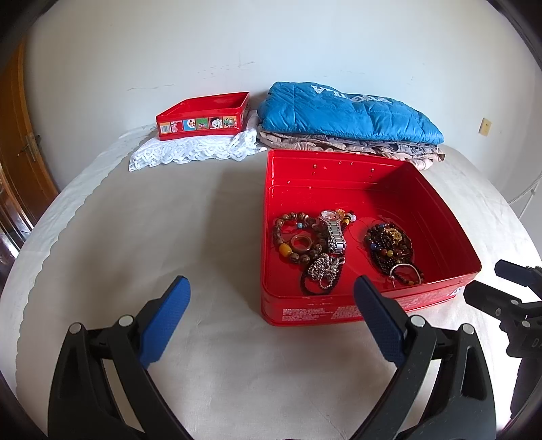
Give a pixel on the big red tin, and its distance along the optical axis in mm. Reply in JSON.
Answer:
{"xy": [342, 312], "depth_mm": 157}

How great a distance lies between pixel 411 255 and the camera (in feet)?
0.758

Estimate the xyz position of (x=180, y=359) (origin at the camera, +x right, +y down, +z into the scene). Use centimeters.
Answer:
(-8.6, 12.9, 15.0)

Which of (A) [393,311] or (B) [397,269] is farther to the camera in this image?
(B) [397,269]

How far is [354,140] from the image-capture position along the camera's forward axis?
425 millimetres

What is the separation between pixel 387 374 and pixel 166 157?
51.9 centimetres

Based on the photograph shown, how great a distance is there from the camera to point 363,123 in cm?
38.6

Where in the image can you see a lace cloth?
(192, 150)

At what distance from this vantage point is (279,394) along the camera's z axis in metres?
0.133

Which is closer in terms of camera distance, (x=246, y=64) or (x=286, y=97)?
(x=286, y=97)

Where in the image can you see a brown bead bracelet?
[288,233]

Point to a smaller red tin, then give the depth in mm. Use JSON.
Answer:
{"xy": [203, 118], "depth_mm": 430}

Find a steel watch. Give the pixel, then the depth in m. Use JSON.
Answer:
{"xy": [334, 230], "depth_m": 0.242}

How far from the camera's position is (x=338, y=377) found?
0.142 metres

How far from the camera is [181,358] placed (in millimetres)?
152

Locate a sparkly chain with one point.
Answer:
[322,268]

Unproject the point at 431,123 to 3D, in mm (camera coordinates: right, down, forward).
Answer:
(421, -263, 385)

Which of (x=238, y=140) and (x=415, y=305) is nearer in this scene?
(x=415, y=305)

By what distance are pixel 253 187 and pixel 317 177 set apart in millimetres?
106

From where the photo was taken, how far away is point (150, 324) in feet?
0.212

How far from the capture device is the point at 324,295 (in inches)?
5.36

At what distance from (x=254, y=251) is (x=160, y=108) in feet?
2.308

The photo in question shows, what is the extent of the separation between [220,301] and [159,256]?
0.104 meters
